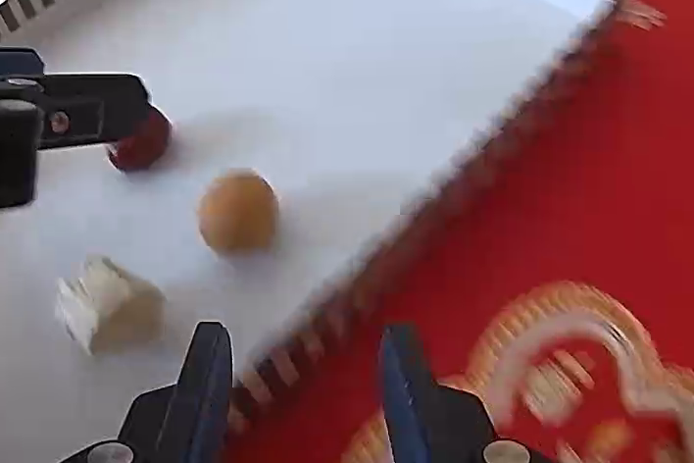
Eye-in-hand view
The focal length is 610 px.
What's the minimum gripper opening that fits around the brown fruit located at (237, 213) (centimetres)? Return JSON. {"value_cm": 2.6}
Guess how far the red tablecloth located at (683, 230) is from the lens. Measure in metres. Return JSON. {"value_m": 0.188}
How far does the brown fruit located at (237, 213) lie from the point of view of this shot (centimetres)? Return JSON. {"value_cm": 19.1}
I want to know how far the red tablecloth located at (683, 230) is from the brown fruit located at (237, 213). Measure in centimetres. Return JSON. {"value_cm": 16.1}
